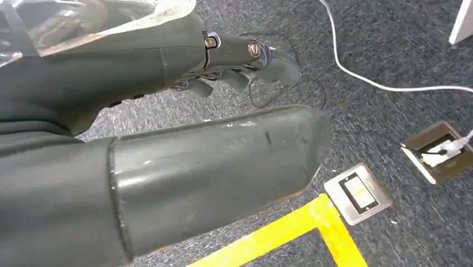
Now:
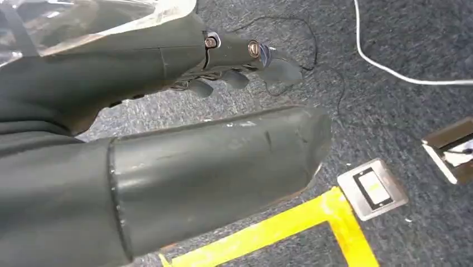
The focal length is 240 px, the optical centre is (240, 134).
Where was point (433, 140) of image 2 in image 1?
[411, 143]
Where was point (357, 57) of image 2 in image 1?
[336, 68]
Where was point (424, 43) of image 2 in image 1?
[396, 54]
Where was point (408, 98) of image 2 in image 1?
[385, 105]
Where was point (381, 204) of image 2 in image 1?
[367, 208]
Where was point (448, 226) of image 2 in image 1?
[431, 225]
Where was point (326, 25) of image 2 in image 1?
[305, 40]
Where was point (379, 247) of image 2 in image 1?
[368, 250]
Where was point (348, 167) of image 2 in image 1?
[333, 174]
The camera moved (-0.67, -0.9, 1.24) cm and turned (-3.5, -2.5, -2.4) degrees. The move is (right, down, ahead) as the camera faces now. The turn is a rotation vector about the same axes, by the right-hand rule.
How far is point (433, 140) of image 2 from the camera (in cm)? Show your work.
Match in image 1: (411, 143)
Lens distortion: small
With the camera's turn undone = (411, 143) rotated by (3.5, 2.5, 2.4) degrees = (427, 136)
Parallax in x = 427 - 433 = -6 px, too small to triangulate
Depth by eye: about 55.5 cm
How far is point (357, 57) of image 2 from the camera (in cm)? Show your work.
Match in image 1: (336, 68)
Lens distortion: small
With the camera's turn undone = (336, 68) rotated by (3.5, 2.5, 2.4) degrees = (353, 55)
Parallax in x = 353 - 357 = -4 px, too small to triangulate
Depth by eye: about 66.5 cm
